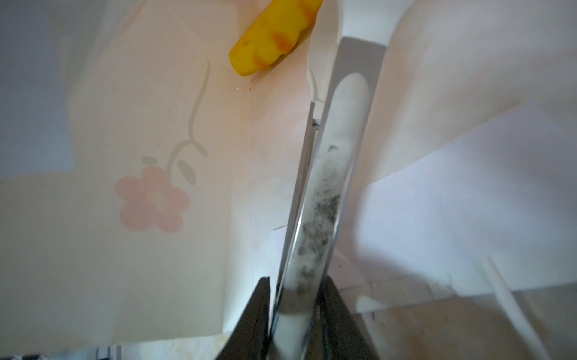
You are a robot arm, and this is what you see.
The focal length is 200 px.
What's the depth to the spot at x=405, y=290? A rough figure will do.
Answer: 84mm.
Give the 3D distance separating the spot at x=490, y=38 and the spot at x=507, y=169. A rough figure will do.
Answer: 62mm.
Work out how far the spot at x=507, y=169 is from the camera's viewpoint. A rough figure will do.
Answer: 75mm.
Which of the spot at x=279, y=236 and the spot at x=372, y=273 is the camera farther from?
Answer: The spot at x=279, y=236.
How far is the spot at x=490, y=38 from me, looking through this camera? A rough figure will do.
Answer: 93mm.
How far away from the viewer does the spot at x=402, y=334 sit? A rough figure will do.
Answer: 80mm.
